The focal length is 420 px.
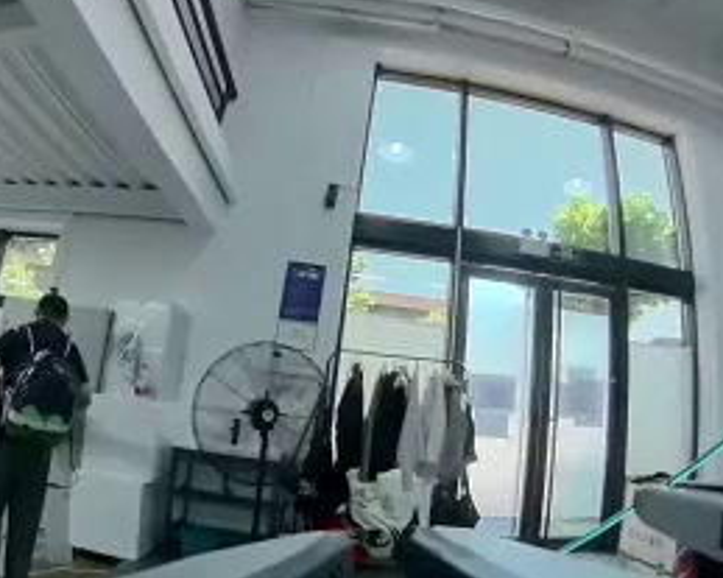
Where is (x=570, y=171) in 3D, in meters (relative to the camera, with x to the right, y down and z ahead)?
(2.069, -1.206, 3.874)

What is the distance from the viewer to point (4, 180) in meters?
3.067

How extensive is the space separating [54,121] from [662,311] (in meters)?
5.192

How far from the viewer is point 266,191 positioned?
3298 mm

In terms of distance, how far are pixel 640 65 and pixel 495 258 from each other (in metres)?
2.639

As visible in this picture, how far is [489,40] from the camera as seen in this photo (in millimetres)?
3821

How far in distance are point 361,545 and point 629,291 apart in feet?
10.569

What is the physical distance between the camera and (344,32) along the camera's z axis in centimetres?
384.1

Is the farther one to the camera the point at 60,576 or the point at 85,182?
the point at 85,182

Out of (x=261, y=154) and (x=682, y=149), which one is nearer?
(x=261, y=154)

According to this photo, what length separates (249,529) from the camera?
2.502 meters

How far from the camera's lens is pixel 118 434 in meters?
2.276

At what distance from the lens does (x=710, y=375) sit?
3.168 metres

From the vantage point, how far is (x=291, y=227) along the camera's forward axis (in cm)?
322.6

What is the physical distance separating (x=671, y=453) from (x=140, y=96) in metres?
4.797

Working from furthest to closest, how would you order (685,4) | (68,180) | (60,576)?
(685,4), (68,180), (60,576)

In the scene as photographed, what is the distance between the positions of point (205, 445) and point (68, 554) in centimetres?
119.6

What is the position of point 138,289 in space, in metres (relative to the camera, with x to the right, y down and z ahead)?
(-1.699, -0.022, 3.013)

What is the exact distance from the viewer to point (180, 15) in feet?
7.664

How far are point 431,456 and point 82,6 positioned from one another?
9.530ft

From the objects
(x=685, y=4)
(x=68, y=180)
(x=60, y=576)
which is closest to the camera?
(x=60, y=576)

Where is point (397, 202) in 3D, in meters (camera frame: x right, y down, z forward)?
(0.311, -0.757, 3.620)

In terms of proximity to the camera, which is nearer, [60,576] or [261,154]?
[60,576]
